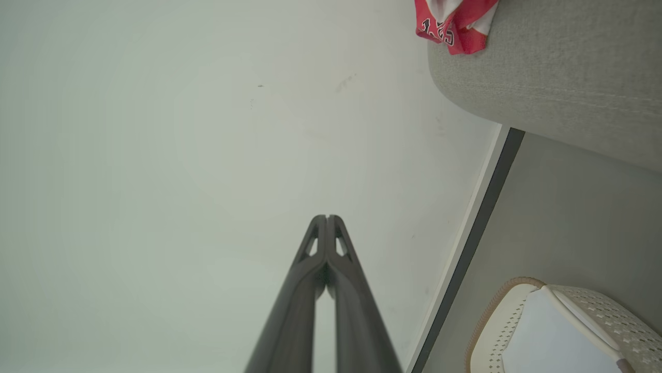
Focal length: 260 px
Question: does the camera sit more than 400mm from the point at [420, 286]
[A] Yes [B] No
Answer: [A]

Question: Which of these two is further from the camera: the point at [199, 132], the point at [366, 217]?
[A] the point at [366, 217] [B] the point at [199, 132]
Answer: [A]

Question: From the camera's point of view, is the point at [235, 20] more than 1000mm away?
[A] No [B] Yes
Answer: [A]

